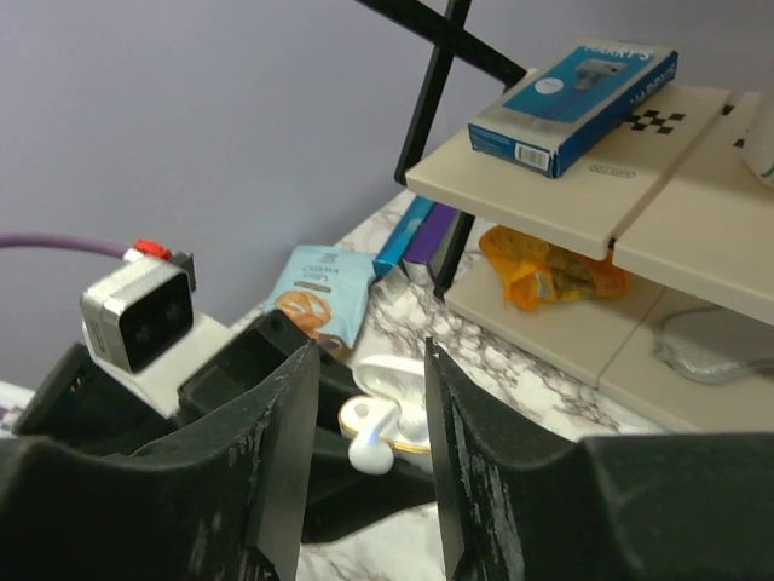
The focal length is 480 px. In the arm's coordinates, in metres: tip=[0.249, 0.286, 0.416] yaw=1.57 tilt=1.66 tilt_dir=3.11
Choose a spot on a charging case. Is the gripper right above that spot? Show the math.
Charging case: pixel (391, 378)
Where the gripper would land: (463, 534)
Offset right in the picture ~ -0.011 m
Offset up in the picture ~ 0.037 m
Picture right, in the arm's axes = (cos(yaw), sin(yaw)) = (cos(1.57), sin(1.57)) = (0.001, 1.000)
Picture up, in the arm's axes = (-sin(yaw), cos(yaw)) = (-1.000, 0.001)
Move = offset right * picture right + offset up * picture up = -0.011 * (0.001, 1.000) + 0.037 * (-1.000, 0.001) = (-0.037, -0.011) m
Target = tip + move = (0.249, 0.286) + (-0.037, -0.011) = (0.212, 0.275) m
Length of the move = sqrt((-0.037)**2 + (-0.011)**2) = 0.039 m
Lined up (within 0.02 m)? 0.039 >= 0.02, so no
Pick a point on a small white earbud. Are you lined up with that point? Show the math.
Small white earbud: pixel (371, 456)
Where the gripper would land: (463, 534)
Offset right in the picture ~ -0.019 m
Offset up in the picture ~ -0.002 m
Picture right, in the arm's axes = (cos(yaw), sin(yaw)) = (cos(1.57), sin(1.57)) = (0.001, 1.000)
Picture up, in the arm's axes = (-sin(yaw), cos(yaw)) = (-1.000, 0.001)
Move = offset right * picture right + offset up * picture up = -0.019 * (0.001, 1.000) + (-0.002) * (-1.000, 0.001) = (0.002, -0.019) m
Target = tip + move = (0.249, 0.286) + (0.002, -0.019) = (0.251, 0.267) m
Length of the move = sqrt(0.002**2 + (-0.019)**2) = 0.019 m
Lined up (within 0.02 m)? 0.019 < 0.02, so yes
